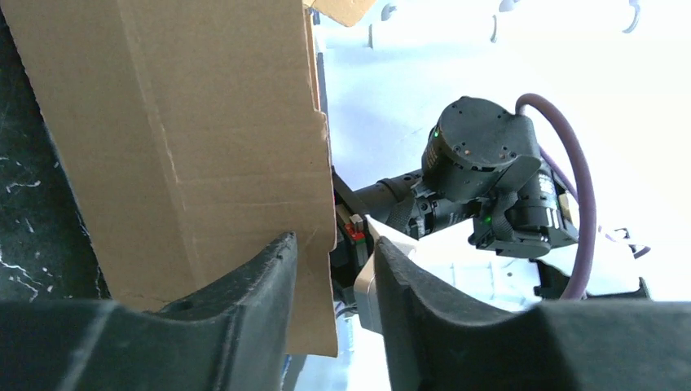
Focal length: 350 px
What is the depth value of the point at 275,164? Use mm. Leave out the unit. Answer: 135
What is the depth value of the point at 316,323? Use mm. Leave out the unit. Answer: 167
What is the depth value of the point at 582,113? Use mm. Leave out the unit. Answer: 674
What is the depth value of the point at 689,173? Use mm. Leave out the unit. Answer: 672
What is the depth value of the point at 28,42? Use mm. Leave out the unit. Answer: 130
